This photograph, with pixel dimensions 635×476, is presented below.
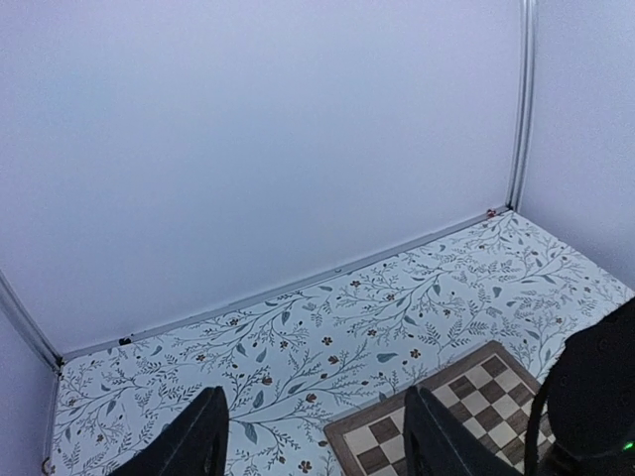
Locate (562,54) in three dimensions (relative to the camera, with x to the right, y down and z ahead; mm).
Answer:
(557, -403, 546)

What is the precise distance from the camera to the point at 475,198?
78.8cm

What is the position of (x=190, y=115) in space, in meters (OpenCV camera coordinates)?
(-0.185, -0.175, 0.461)

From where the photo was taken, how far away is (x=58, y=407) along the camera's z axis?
1.381 ft

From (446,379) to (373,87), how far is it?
1.583ft

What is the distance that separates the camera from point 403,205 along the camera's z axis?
702mm

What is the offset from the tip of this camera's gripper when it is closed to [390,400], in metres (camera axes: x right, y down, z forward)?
(0.099, 0.166, 0.305)

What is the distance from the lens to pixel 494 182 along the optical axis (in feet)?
2.598

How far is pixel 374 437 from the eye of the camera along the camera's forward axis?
0.355 metres

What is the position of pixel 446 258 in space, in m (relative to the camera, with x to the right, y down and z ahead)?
(0.275, 0.052, 0.666)

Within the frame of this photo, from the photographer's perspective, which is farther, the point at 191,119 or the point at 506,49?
the point at 506,49

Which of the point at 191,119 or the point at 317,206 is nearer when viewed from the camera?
the point at 191,119

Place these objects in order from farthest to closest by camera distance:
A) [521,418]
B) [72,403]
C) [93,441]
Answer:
1. [72,403]
2. [93,441]
3. [521,418]

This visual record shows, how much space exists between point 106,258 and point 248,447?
1.253ft

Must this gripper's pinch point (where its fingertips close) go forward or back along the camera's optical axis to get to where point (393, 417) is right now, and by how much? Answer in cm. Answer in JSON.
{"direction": "forward", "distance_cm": 28.2}

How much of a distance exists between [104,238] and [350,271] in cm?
46.3

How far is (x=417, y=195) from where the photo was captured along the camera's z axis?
70.4 cm

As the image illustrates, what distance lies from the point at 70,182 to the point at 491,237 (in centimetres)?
83.5

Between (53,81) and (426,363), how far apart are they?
2.263 ft

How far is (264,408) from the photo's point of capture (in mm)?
433

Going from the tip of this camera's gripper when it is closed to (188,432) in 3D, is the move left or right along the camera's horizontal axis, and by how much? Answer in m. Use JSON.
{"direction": "left", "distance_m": 0.030}

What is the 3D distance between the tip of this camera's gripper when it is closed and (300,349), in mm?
446

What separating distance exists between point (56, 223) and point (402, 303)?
1.998ft

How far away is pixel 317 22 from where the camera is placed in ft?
1.509

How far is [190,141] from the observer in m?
0.479

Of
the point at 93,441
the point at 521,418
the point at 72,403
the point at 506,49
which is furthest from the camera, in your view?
the point at 506,49

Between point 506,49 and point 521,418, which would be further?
point 506,49
